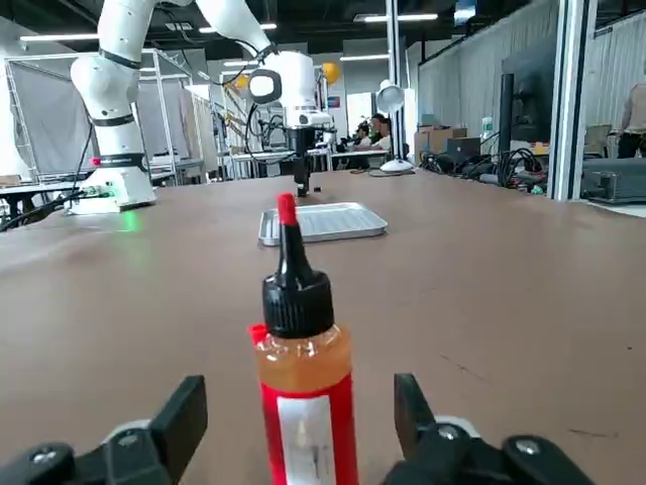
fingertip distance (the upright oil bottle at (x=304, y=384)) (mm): 39
